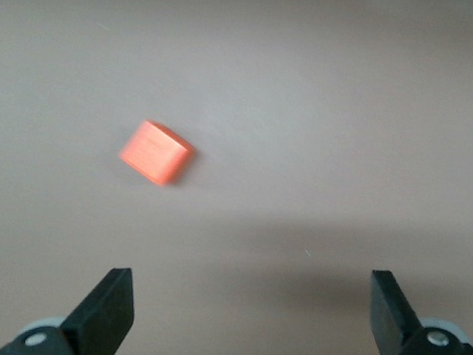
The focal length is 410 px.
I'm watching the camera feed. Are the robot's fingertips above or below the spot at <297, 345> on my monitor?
above

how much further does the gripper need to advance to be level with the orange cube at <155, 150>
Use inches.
10.2 in

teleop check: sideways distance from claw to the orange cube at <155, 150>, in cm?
left by 11.8 cm

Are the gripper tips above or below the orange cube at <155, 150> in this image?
below

